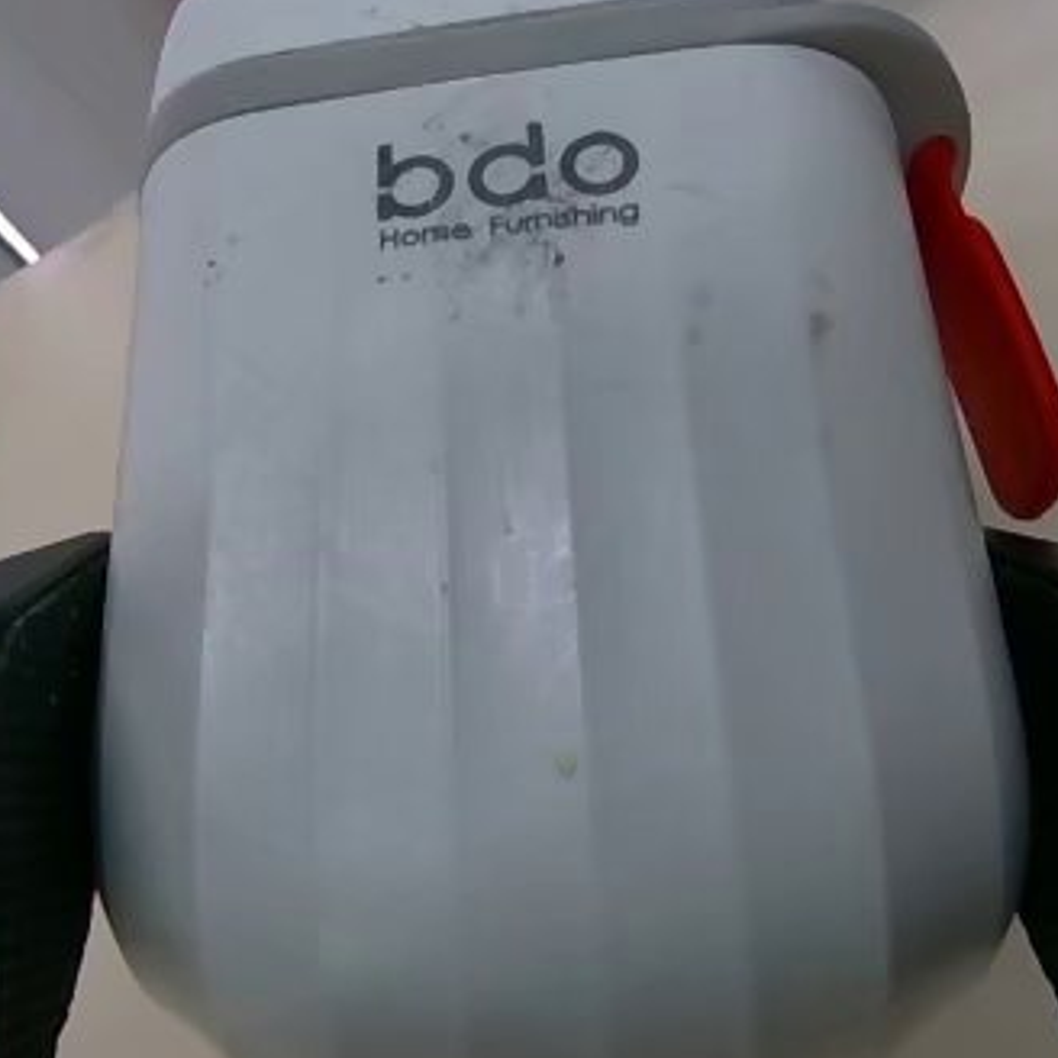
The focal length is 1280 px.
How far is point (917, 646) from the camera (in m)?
0.07
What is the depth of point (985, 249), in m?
0.11
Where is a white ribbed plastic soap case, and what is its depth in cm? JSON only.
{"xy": [553, 566], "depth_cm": 7.4}
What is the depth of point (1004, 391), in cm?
10.9
